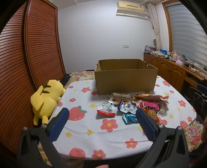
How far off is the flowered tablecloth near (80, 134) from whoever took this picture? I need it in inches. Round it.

roughly 8 inches

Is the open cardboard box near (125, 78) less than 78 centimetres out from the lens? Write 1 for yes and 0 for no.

1

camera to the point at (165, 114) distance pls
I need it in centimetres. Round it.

roughly 23 centimetres

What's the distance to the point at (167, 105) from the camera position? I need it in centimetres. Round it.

roughly 26 centimetres

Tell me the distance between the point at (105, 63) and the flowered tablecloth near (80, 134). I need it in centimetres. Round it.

roughly 46 centimetres

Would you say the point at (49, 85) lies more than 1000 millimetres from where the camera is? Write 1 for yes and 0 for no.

0

